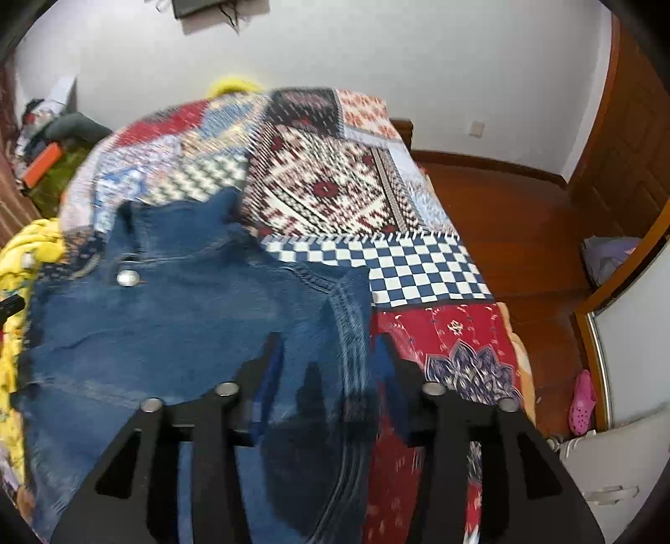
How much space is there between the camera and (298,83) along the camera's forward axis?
3.029 ft

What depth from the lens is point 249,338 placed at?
0.184 metres

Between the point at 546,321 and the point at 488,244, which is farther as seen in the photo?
the point at 488,244

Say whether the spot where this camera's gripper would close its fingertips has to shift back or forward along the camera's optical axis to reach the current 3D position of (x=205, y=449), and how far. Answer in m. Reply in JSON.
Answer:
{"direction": "back", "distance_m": 0.079}

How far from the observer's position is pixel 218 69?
2.647 feet

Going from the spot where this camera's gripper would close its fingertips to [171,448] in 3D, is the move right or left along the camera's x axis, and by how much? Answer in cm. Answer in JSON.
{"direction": "left", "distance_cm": 4.9}

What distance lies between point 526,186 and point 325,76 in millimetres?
1318

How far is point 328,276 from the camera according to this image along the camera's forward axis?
0.224 meters

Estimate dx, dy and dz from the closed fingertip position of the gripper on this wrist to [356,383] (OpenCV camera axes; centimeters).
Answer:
(1.7, 2.9, 2.1)

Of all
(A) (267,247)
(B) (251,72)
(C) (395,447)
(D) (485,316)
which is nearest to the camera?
(C) (395,447)

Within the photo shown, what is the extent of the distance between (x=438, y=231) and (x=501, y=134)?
1.365 metres

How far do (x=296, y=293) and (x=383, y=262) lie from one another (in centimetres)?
10.3

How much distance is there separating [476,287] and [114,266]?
382 millimetres

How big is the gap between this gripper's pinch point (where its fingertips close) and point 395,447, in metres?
0.089

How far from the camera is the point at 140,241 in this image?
0.221m

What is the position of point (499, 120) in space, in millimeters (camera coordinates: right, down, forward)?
(942, -859, 973)

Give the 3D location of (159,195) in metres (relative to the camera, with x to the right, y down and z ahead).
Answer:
(-0.247, -0.122, 0.310)

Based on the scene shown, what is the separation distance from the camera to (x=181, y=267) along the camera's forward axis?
211 mm

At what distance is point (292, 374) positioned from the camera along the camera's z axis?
6.50 inches

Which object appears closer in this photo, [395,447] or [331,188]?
[395,447]

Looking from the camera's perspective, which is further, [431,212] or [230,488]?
[431,212]

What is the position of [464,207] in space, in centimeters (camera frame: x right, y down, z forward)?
(65.3, -33.5, 106.9)

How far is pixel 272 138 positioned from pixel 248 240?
217 mm

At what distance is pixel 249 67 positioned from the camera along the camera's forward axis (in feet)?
2.708

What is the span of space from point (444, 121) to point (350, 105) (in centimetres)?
92.7

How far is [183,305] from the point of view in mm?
196

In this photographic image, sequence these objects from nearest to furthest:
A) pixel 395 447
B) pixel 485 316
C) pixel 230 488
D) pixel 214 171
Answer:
pixel 230 488, pixel 395 447, pixel 485 316, pixel 214 171
